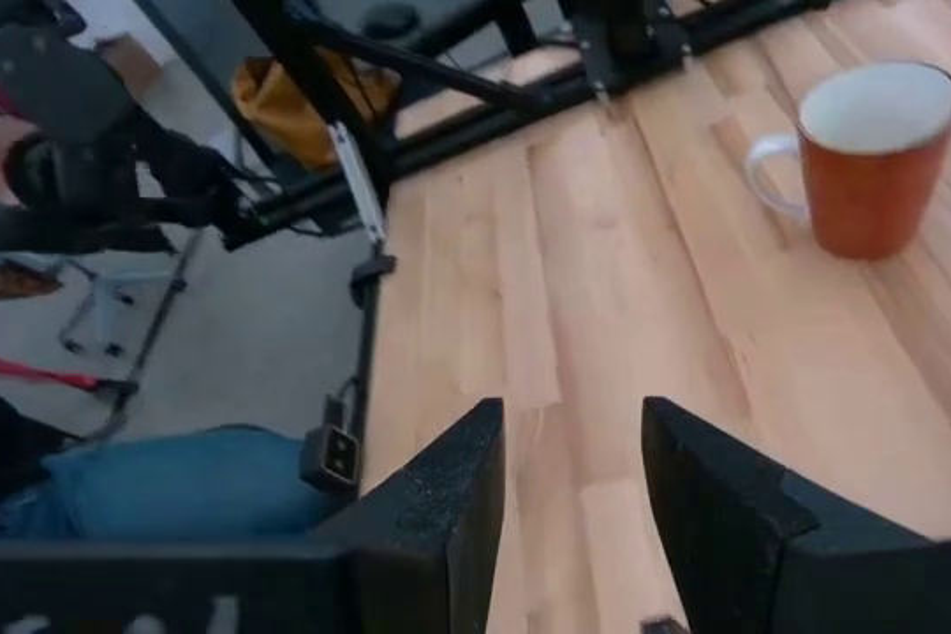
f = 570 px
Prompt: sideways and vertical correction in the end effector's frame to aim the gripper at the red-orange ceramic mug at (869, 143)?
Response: Right: 20.9 cm, up: 3.6 cm.

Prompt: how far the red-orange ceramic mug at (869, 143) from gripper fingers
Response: 35.6 cm.

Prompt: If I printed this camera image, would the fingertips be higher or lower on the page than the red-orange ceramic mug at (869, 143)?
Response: Lower.

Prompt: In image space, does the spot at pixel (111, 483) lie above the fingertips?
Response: No.

